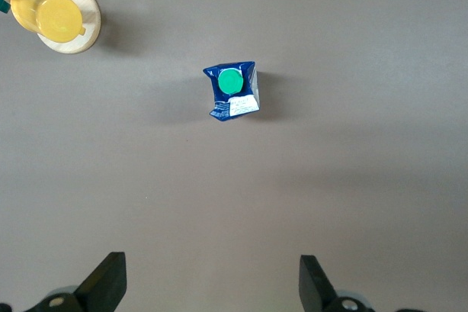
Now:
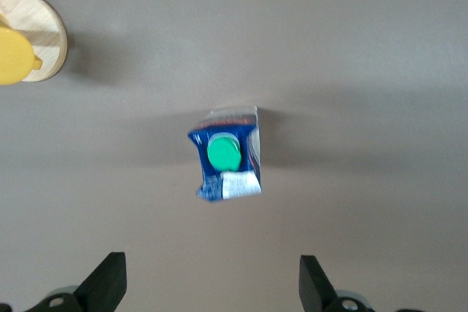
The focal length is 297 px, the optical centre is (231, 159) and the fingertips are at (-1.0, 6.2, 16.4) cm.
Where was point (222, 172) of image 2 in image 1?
[230, 97]
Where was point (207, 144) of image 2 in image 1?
[218, 76]
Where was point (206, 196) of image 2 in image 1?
[217, 116]
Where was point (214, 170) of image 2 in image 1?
[223, 95]
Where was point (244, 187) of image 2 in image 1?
[246, 107]
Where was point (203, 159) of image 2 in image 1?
[214, 87]
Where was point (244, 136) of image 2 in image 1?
[245, 69]
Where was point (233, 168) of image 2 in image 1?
[238, 91]
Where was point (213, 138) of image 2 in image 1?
[222, 71]
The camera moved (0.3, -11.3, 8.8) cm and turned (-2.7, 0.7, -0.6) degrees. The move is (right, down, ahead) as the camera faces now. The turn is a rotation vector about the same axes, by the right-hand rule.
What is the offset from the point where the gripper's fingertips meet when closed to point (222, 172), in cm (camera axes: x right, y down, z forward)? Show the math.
In image 1: (230, 97)
Lens distortion: small
With the camera's turn undone = (230, 97) rotated by (2.7, -0.7, 0.6) degrees = (227, 82)
Disparity in y = 82 - 172 = -90 px
Pixels from centre = 82 - 159 = -77 px
Depth = (focal length * move down - pixels from centre * move ahead) / disparity = (297 * (-11.3) - (-77) * 8.8) / (-90) = (-3356.1 - (-677.6)) / (-90) = -2678.5 / (-90) = 29.8 cm
Right of the camera = (x - centre x) * depth / focal length = (222 - 231) * 29.8 / 297 = -0.9 cm
Down from the camera = (y - centre y) * depth / focal length = (172 - 159) * 29.8 / 297 = 1.3 cm
Offset = (right, down, depth) - fingertips = (-0.9, 1.3, 29.8) - (-1.0, 6.2, 16.4) = (0.1, -4.9, 13.4) cm
Between the fingers? no
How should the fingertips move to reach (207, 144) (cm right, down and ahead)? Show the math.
In image 1: (218, 76)
Lens distortion: small
With the camera's turn undone = (218, 76) rotated by (2.7, -0.7, 0.6) degrees = (215, 60)
Disparity in y = 60 - 144 = -84 px
Pixels from centre = 60 - 159 = -99 px
Depth = (focal length * move down - pixels from centre * move ahead) / disparity = (297 * (-11.3) - (-99) * 8.8) / (-84) = (-3356.1 - (-871.2)) / (-84) = -2484.9 / (-84) = 29.6 cm
Right of the camera = (x - centre x) * depth / focal length = (207 - 231) * 29.6 / 297 = -2.4 cm
Down from the camera = (y - centre y) * depth / focal length = (144 - 159) * 29.6 / 297 = -1.5 cm
Offset = (right, down, depth) - fingertips = (-2.4, -1.5, 29.6) - (-1.0, 6.2, 16.4) = (-1.4, -7.7, 13.2) cm
Between the fingers? no
